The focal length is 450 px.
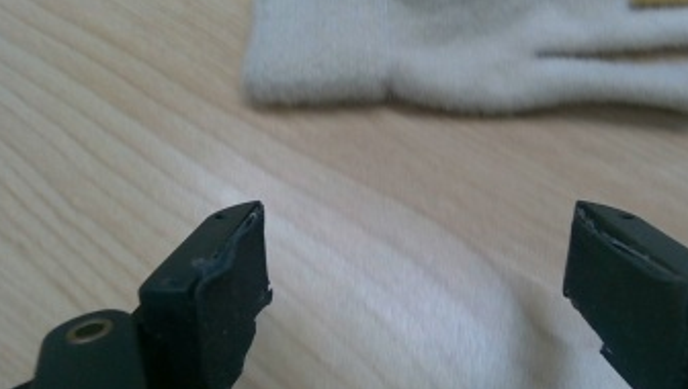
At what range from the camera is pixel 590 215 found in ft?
0.282

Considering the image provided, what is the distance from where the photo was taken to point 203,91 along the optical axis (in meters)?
0.171

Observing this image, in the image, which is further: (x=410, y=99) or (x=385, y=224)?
(x=410, y=99)

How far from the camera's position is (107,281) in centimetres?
13.7

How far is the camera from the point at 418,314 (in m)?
0.120

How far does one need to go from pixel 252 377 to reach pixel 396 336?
0.039m

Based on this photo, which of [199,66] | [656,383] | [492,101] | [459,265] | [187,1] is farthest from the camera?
[187,1]

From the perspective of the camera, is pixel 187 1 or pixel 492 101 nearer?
pixel 492 101

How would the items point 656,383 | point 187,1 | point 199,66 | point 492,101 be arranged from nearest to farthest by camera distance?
point 656,383 < point 492,101 < point 199,66 < point 187,1

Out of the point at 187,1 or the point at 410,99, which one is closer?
the point at 410,99

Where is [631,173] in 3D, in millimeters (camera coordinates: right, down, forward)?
(91, -7, 133)

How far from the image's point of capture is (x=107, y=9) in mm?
205

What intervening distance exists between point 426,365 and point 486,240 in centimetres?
4.0

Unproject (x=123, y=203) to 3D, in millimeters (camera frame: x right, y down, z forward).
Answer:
(-71, 3, 150)

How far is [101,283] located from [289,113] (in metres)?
0.080

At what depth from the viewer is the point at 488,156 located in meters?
0.142

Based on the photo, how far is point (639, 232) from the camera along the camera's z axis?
7.6cm

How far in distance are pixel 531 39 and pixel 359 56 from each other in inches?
2.45

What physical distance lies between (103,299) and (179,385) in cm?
7.8

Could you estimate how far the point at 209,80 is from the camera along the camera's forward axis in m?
0.174

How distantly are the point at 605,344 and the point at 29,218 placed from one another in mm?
168

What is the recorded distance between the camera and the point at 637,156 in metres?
0.135

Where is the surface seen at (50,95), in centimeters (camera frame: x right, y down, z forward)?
(-11.2, -3.8, 18.0)
